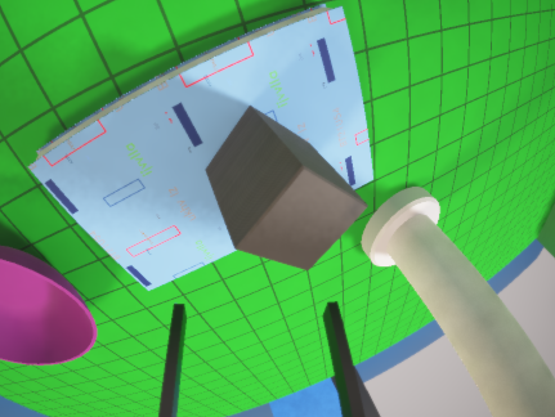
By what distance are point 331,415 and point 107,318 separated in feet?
5.22

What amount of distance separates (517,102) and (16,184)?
474 millimetres

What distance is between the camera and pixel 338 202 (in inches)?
5.17

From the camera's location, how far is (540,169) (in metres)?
0.42

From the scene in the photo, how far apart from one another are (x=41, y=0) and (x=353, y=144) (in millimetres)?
199

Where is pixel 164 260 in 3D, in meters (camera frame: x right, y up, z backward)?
(-0.076, -0.036, -0.203)

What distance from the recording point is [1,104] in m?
0.12

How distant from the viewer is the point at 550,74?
0.935 feet

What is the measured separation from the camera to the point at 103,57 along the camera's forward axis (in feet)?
0.42

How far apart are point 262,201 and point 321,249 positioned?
0.04 meters

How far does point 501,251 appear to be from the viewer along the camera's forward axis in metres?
0.57

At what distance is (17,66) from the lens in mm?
110

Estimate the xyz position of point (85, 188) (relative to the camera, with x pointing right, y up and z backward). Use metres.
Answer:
(-0.103, 0.010, -0.150)

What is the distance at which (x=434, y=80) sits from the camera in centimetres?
21.9
